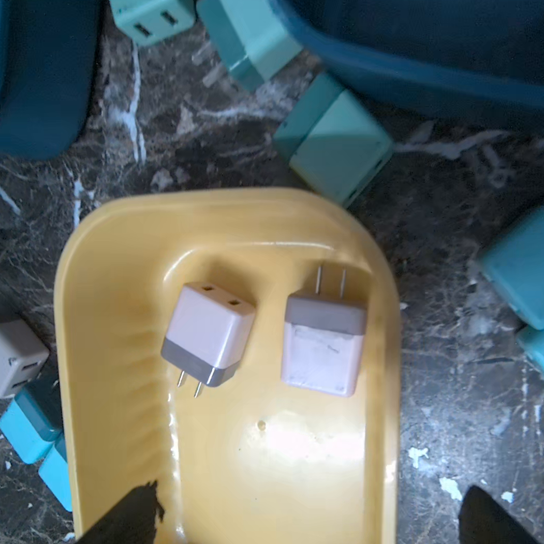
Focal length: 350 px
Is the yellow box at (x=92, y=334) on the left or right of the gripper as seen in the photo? left
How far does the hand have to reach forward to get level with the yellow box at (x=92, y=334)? 0.100 m
